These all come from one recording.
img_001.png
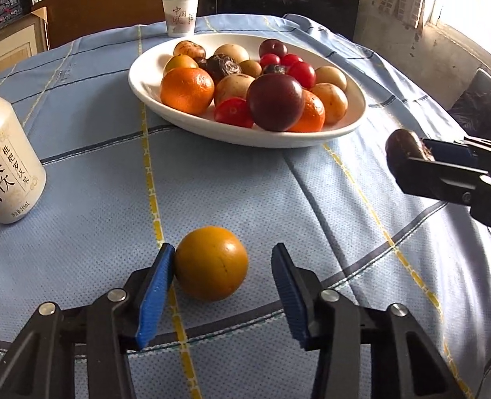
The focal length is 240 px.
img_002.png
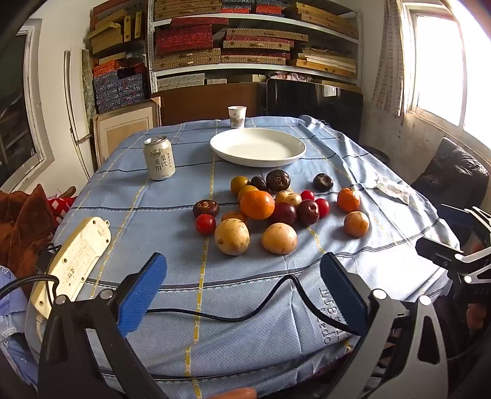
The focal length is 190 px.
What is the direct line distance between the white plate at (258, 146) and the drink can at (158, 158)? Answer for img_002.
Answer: ~28.7 cm
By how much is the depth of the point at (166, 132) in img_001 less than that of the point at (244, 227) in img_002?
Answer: 3.0 cm
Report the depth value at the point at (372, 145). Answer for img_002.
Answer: ~145.6 cm
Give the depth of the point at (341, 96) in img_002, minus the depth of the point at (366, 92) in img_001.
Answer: 101.2 cm
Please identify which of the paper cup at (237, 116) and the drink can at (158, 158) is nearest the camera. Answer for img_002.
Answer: The drink can
